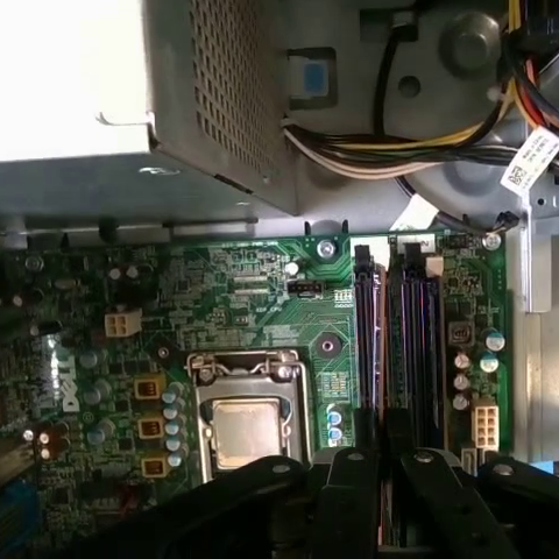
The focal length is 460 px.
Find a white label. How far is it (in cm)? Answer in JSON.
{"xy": [542, 146], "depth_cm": 17.0}
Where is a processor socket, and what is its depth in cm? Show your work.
Position in the image: (252, 393)
Endpoints: (198, 417), (308, 401)
Size in pixels = √((308 − 198)² + (417 − 401)²) = 111 px
Actual size ≈ 5.0 cm
Depth = focal length × actual size ÷ size in pixels = 460 × 5.0 ÷ 111 = 20.7 cm
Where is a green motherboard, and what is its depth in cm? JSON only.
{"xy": [110, 348], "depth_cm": 20.9}
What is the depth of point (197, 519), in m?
0.086
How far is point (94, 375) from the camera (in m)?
0.211
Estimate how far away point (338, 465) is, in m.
0.115
